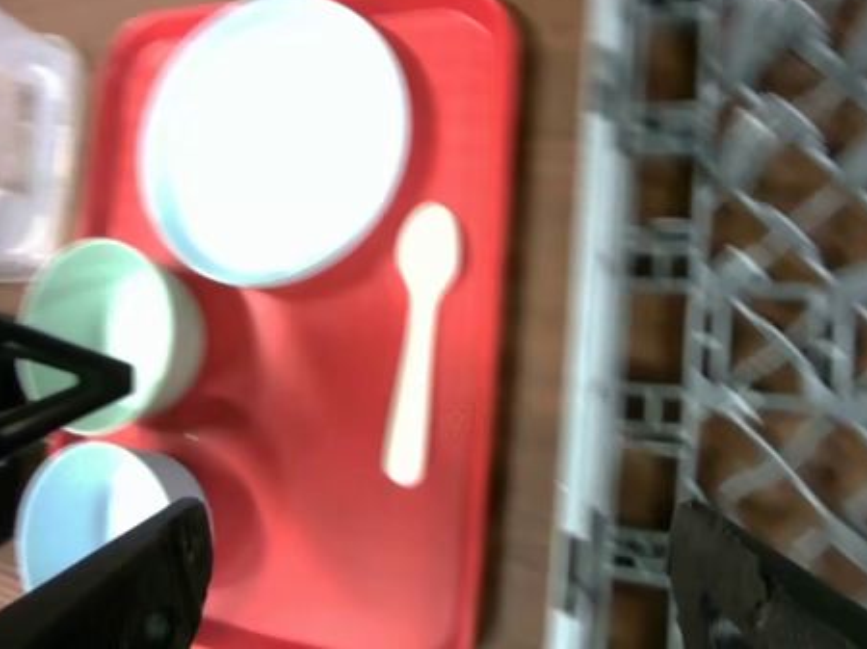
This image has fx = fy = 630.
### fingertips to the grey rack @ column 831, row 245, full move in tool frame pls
Shift 0.183 meters to the right, 0.026 meters down and 0.205 meters forward.

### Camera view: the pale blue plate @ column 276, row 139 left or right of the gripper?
Left, that's it.

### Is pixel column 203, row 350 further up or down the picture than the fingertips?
In the picture, pixel column 203, row 350 appears further up.

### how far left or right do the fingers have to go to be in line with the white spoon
0.014 meters to the left, roughly.

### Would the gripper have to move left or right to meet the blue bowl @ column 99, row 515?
Left, no doubt.

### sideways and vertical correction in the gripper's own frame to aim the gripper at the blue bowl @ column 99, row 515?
To line the gripper up with the blue bowl @ column 99, row 515 in its own frame, it should move 0.226 meters to the left and 0.228 meters down.

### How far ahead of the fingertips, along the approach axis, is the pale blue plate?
Close to 0.331 meters.

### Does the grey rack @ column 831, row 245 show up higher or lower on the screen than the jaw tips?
The grey rack @ column 831, row 245 is higher in the picture.

